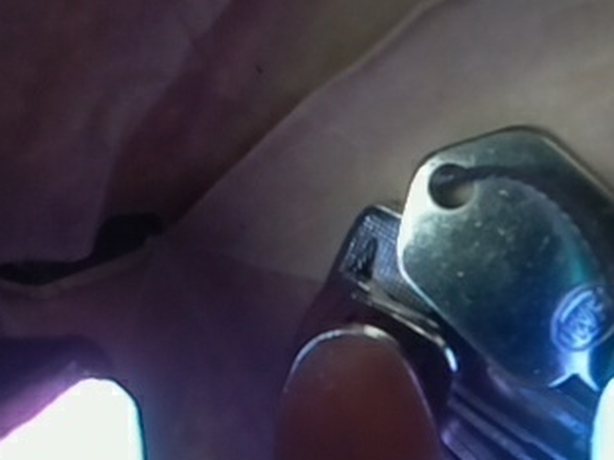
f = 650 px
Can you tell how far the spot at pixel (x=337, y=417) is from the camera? 0.088 meters
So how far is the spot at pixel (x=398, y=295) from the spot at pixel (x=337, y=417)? 0.018 meters
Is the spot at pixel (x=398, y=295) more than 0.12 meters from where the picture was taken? no
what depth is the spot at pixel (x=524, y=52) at 0.073 meters
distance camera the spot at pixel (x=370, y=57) 0.084 meters
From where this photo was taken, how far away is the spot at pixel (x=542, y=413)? 0.077 meters
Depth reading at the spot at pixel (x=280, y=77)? 0.089 meters
